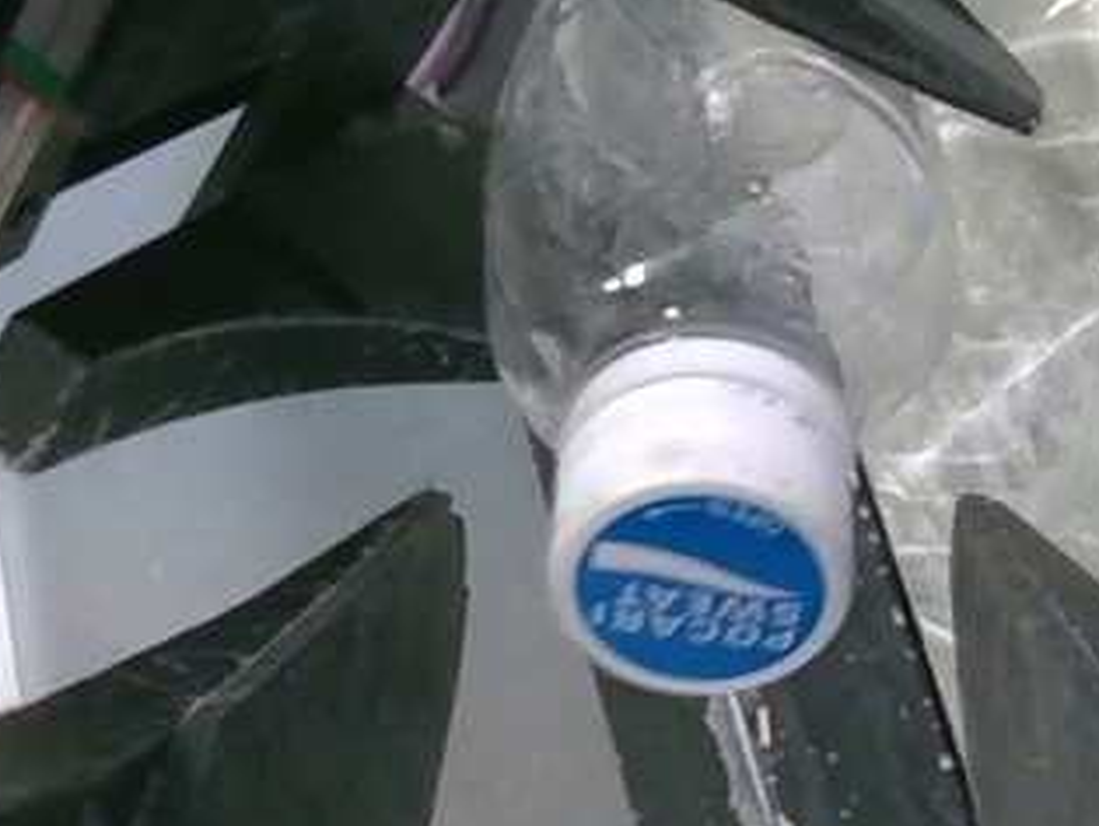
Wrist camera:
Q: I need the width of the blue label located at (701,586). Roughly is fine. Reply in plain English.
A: About 2 cm, judging by the image.
